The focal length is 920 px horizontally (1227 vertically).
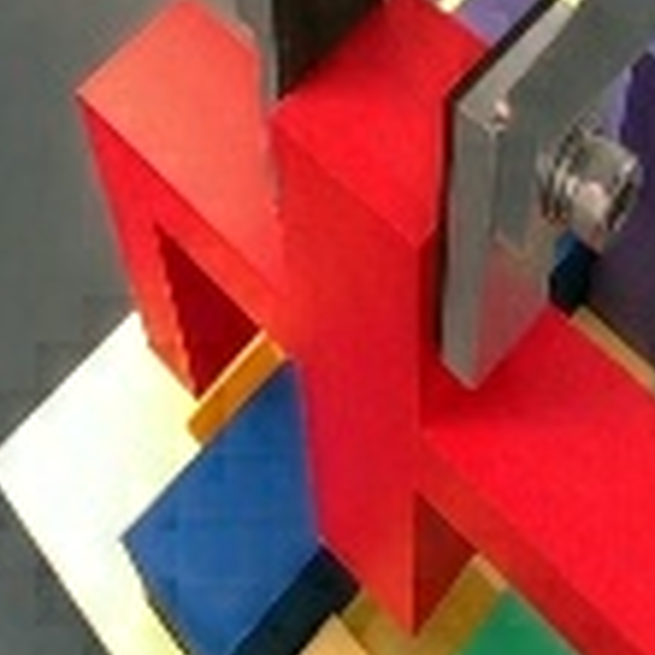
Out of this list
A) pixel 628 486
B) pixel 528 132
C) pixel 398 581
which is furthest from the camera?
pixel 398 581

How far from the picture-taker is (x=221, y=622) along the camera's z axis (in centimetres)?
20.9

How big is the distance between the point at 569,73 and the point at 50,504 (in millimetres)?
190

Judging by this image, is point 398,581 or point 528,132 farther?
point 398,581

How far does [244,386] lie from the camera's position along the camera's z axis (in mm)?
278

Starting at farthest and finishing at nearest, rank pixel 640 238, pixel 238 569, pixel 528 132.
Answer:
pixel 640 238, pixel 238 569, pixel 528 132

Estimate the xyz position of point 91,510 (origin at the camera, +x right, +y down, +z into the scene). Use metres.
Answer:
(-0.066, 0.039, 0.257)

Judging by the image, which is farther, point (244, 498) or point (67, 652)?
point (67, 652)

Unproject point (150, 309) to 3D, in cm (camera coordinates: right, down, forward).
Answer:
(-4.7, -0.3, 24.8)

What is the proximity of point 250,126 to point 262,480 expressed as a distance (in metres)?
0.07

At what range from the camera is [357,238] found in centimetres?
13.8

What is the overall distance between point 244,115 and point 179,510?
7.6 centimetres

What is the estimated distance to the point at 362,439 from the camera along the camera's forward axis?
6.69 inches

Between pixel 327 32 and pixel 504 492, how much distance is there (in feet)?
0.20

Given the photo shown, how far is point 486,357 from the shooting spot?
0.448 feet

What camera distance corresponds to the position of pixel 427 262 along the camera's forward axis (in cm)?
13.2

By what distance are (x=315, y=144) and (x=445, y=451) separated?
0.04 metres

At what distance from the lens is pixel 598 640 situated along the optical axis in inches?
5.51

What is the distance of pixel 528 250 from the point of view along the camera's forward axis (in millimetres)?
128

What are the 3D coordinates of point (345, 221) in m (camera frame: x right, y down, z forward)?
(0.003, -0.012, 0.139)

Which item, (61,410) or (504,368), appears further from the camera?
(61,410)

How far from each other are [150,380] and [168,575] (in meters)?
0.07

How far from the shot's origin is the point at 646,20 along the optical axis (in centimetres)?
11.0
